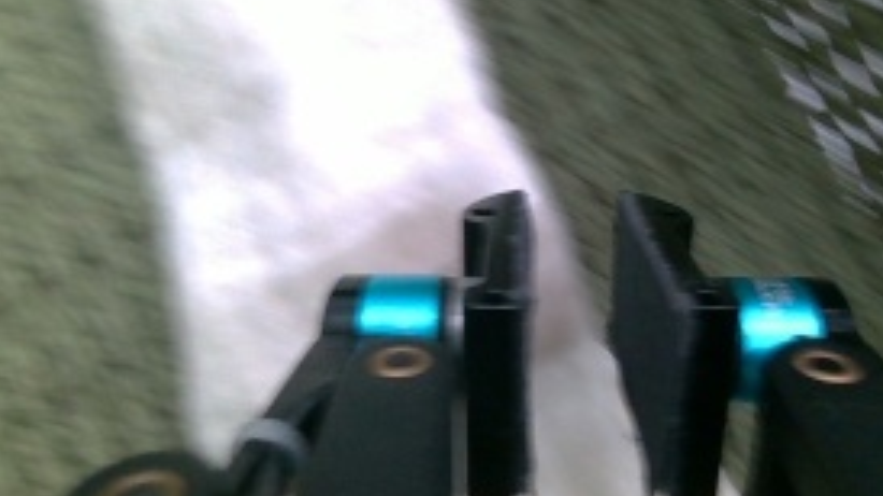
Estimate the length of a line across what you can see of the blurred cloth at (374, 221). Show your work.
Physical size ≈ 8.2 cm
Edge pixels: (176, 318), (521, 151)
Size in the image = √((521 - 176)² + (318 - 151)²) = 383 px
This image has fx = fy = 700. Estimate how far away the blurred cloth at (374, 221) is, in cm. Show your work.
Depth = focal length × physical size / size in the image = 700 × 8.2 / 383 = 15.0 cm
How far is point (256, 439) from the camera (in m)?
0.063
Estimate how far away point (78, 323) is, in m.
0.147
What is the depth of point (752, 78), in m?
0.159
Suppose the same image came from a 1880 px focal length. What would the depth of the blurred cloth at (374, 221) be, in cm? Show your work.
Depth = focal length × physical size / size in the image = 1880 × 8.2 / 383 = 40.3 cm
